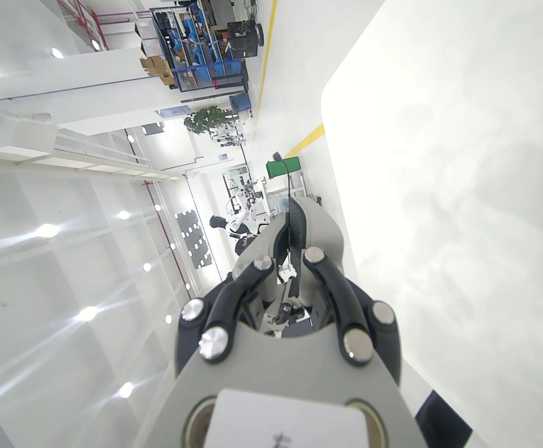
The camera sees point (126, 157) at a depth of 20 ft.
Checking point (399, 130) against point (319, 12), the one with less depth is point (399, 130).
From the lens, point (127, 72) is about 14 ft away.
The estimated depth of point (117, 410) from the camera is 14 ft.
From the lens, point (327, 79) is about 5 ft away.
